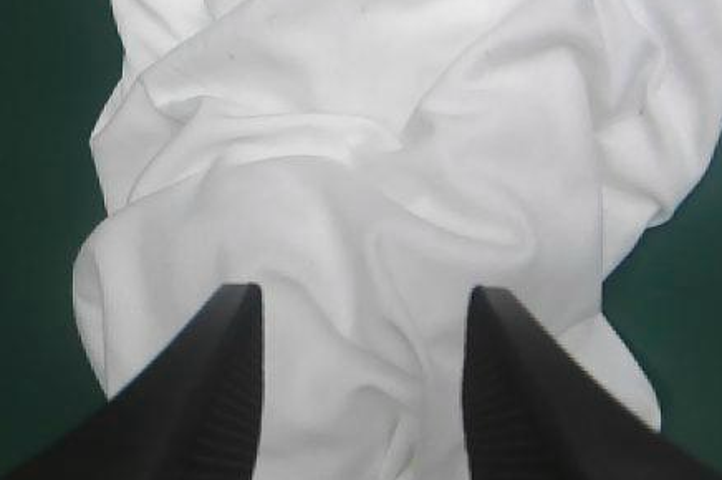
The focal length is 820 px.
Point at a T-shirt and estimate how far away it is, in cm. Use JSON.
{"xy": [408, 85], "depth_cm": 25.8}
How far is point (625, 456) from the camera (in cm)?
7.7
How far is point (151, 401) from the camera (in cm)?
8.5
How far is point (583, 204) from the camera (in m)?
0.231
